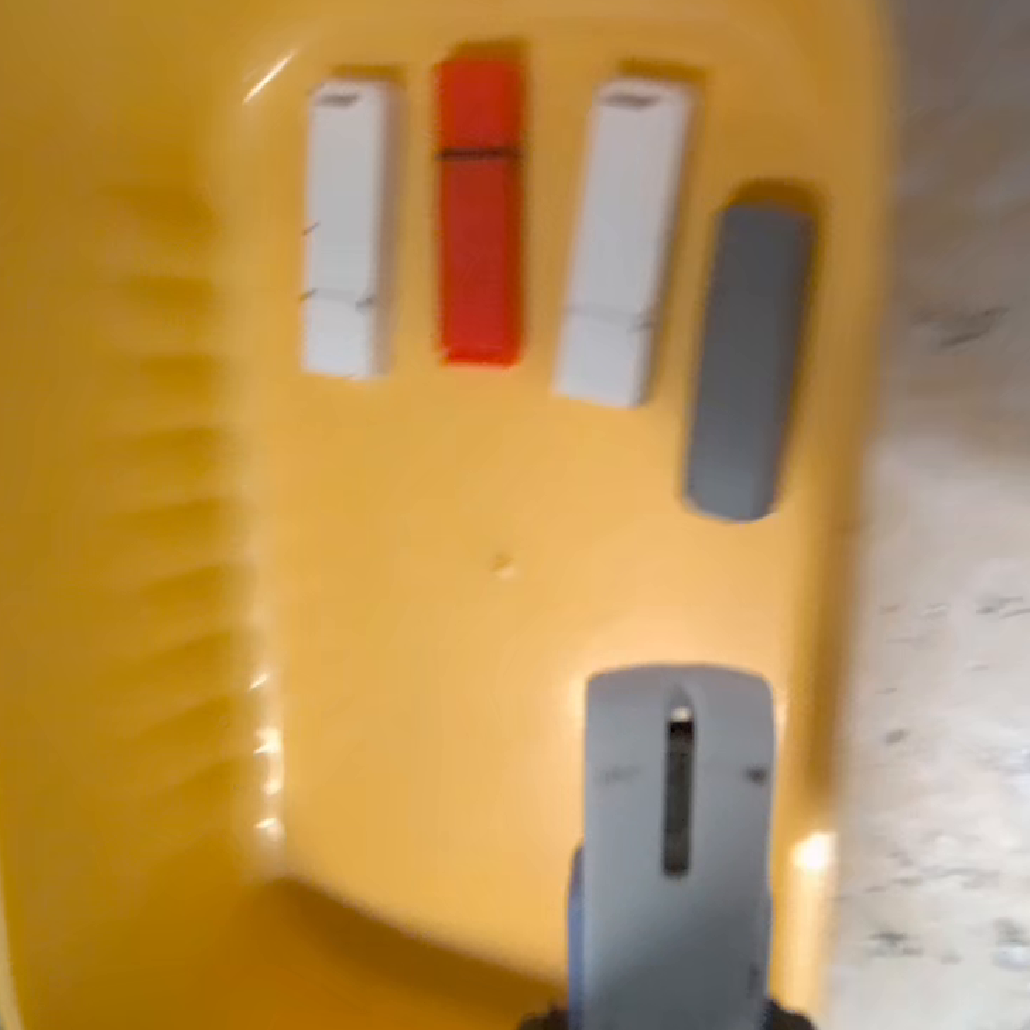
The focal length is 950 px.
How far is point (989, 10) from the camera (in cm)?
16.0
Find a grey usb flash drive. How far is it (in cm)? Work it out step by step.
Position in the image: (674, 859)
Endpoints: (572, 959), (767, 968)
Apparent span = √((767 − 572)² + (968 − 959)²) = 195 px
Actual span ≈ 1.7 cm
Distance = focal length × actual span ÷ apparent span = 950 × 1.7 ÷ 195 = 8.3 cm
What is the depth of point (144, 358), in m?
0.191
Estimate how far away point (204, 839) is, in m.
0.226
